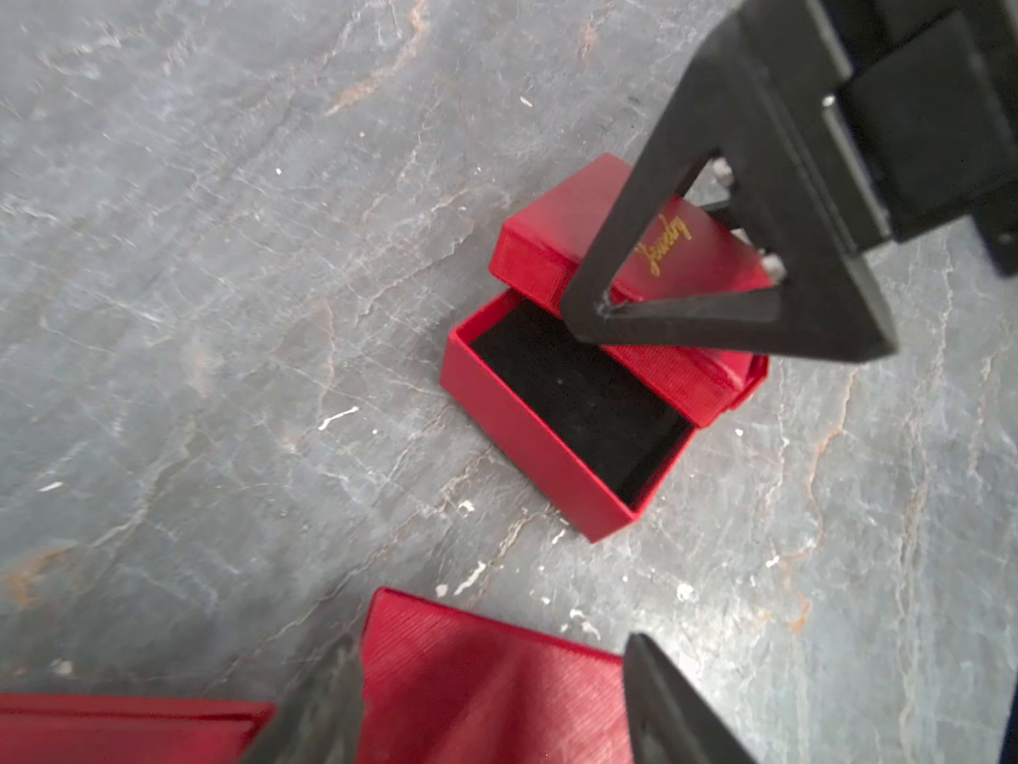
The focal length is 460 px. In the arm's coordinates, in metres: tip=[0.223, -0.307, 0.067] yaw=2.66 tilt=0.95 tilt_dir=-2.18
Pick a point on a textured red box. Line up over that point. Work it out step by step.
Textured red box: at (492, 702)
Spot straight below the gripper: (473, 649)
Offset right in the picture ≈ 0.006 m
Offset up in the picture ≈ -0.011 m
Picture right, in the arm's axes = (cos(yaw), sin(yaw)) = (cos(2.66), sin(2.66)) = (-0.886, 0.463)
Picture up, in the arm's axes = (-sin(yaw), cos(yaw)) = (-0.463, -0.886)
Move = offset right × picture right + offset up × picture up = 0.006 × (-0.886, 0.463) + (-0.011) × (-0.463, -0.886) = (0.000, 0.013) m
New position = tip + move = (0.223, -0.307) + (0.000, 0.013) = (0.223, -0.294) m
Distance to move = √(0.000² + 0.013²) = 0.013 m
Already lined up (within 0.02 m)? 0.013 < 0.02, so yes
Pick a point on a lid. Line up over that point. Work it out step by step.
Lid: at (690, 259)
Spot straight below the gripper: (473, 649)
Offset right in the picture ≈ 0.070 m
Offset up in the picture ≈ 0.110 m
Picture right, in the arm's axes = (cos(yaw), sin(yaw)) = (cos(2.66), sin(2.66)) = (-0.886, 0.463)
Picture up, in the arm's axes = (-sin(yaw), cos(yaw)) = (-0.463, -0.886)
Move = offset right × picture right + offset up × picture up = 0.070 × (-0.886, 0.463) + 0.110 × (-0.463, -0.886) = (-0.113, -0.065) m
New position = tip + move = (0.223, -0.307) + (-0.113, -0.065) = (0.110, -0.372) m
Distance to move = √((-0.113)² + (-0.065)²) = 0.130 m
Already lined up (within 0.02 m)? 0.130 ≥ 0.02, so no
